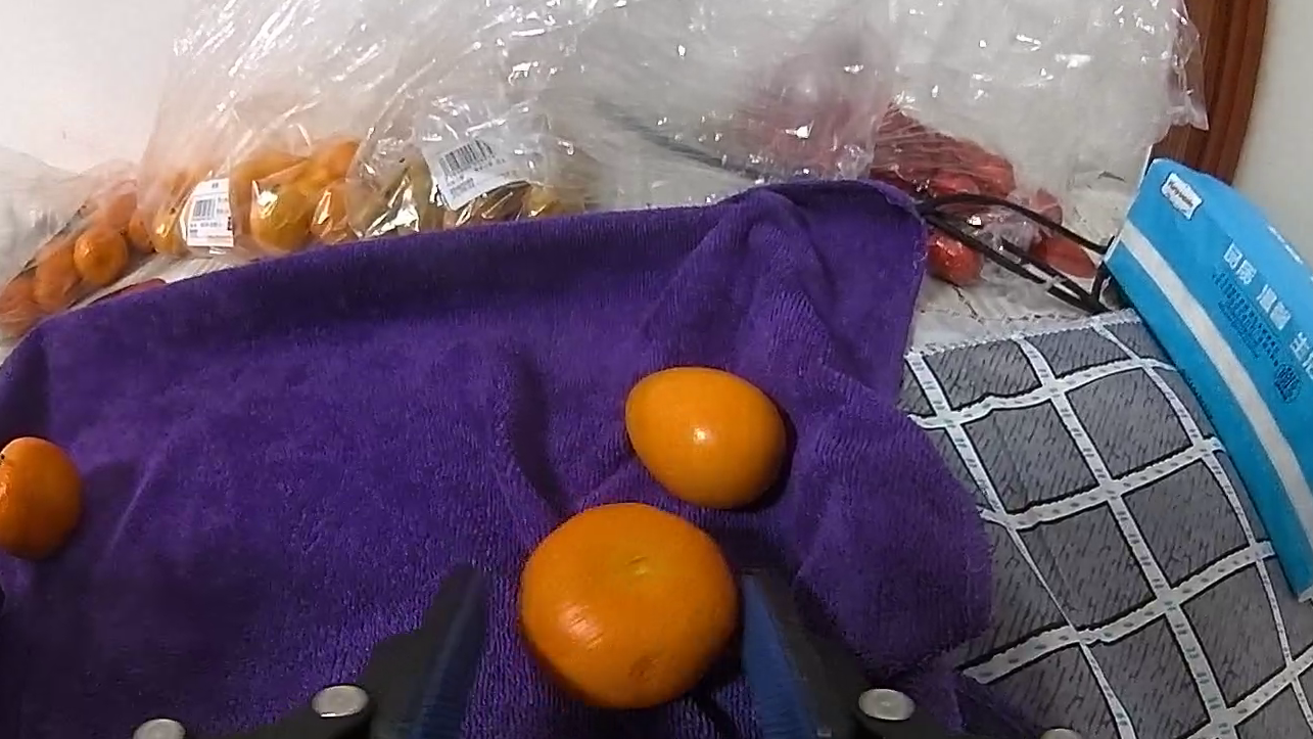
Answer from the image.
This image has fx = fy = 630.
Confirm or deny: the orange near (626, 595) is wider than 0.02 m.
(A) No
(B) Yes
(B) Yes
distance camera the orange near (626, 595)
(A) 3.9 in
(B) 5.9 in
(A) 3.9 in
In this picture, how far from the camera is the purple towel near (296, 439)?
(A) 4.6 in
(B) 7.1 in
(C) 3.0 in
(B) 7.1 in
